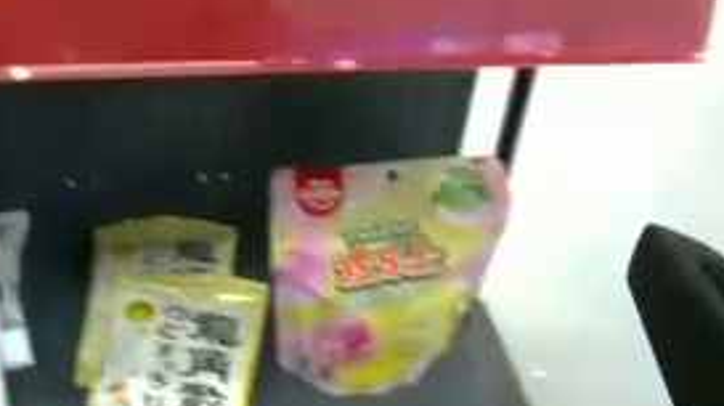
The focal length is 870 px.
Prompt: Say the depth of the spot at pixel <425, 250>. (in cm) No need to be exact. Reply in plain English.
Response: Approximately 65 cm.

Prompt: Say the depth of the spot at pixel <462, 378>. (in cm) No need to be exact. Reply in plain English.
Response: Approximately 75 cm.

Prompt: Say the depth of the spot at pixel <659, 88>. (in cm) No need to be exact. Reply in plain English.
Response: Approximately 211 cm.

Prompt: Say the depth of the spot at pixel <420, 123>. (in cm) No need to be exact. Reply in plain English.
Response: Approximately 83 cm.

